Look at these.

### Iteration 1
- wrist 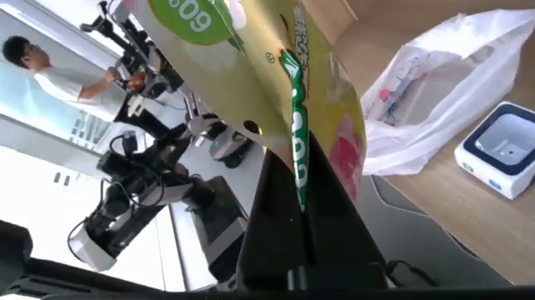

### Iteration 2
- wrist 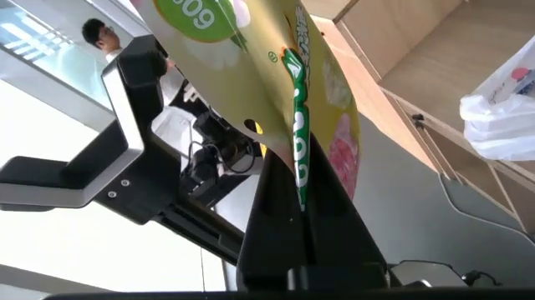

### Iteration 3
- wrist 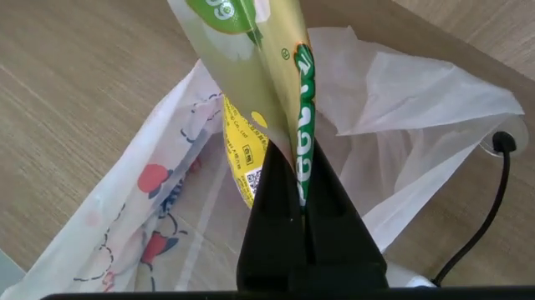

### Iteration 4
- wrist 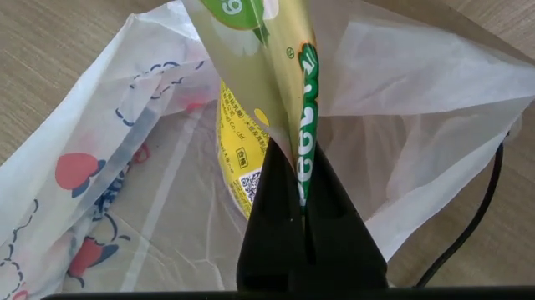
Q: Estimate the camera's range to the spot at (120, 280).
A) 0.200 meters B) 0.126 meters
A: A
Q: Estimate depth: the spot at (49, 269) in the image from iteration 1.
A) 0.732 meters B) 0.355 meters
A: B
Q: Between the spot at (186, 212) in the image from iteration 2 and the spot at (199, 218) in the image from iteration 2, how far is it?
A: 0.019 meters
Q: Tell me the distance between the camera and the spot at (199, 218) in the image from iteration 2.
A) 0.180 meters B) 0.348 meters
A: B
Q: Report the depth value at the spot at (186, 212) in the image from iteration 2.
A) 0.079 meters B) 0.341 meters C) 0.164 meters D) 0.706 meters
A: B
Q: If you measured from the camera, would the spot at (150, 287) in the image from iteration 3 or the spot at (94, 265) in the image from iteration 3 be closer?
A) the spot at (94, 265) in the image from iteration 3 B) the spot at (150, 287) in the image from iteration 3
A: A
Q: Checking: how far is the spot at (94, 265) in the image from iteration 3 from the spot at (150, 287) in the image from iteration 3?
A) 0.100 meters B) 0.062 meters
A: B
